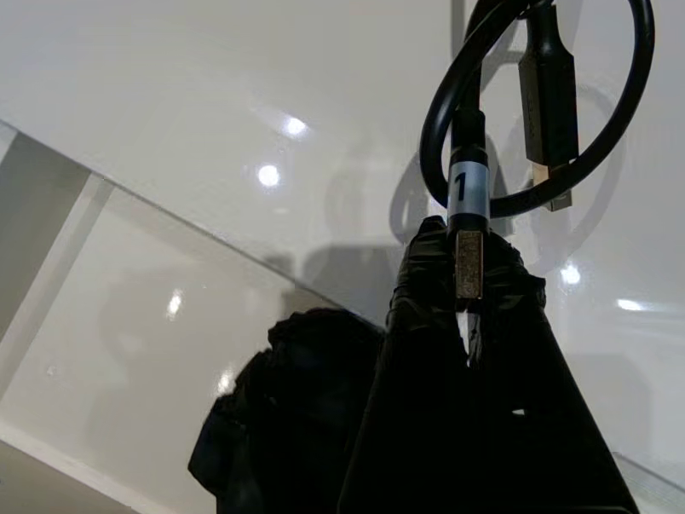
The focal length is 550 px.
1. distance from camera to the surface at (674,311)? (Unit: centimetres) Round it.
17 centimetres.
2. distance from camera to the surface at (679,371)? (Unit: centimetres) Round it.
17 centimetres.
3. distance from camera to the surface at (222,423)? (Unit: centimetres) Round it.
25 centimetres.
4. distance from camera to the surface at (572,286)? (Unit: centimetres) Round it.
17 centimetres.
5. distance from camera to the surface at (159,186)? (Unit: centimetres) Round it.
18 centimetres.
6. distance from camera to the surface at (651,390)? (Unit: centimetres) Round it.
17 centimetres.
